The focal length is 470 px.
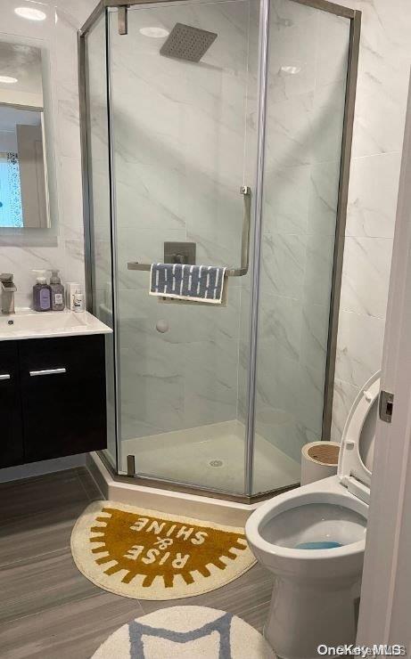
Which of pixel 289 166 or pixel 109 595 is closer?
pixel 109 595

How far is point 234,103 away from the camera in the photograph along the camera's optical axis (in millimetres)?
2127

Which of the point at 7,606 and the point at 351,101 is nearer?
the point at 7,606

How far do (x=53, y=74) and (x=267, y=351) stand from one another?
1643 mm

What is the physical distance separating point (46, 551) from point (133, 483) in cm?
48

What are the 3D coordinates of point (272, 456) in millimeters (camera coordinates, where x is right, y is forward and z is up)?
(320, 2264, -607)

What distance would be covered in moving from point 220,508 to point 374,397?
0.92 m

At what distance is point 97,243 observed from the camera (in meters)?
2.36

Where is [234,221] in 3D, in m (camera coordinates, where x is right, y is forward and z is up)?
(0.13, 2.14, 0.49)

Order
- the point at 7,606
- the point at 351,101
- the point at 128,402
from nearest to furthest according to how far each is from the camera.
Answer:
the point at 7,606 → the point at 351,101 → the point at 128,402

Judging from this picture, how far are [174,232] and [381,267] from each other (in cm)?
93

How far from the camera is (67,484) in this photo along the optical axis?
2414mm

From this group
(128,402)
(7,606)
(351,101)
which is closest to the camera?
(7,606)

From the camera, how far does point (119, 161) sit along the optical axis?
2154 mm

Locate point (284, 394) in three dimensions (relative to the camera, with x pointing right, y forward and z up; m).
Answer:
(0.38, 2.28, -0.31)

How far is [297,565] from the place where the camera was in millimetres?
1318

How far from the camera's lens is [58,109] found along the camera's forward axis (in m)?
2.27

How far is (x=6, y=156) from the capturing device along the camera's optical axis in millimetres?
2182

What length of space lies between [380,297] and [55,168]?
64.4 inches

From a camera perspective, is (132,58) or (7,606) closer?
(7,606)

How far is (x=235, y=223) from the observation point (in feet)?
6.96

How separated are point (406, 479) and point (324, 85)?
1769 mm

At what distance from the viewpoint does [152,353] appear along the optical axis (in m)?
2.41
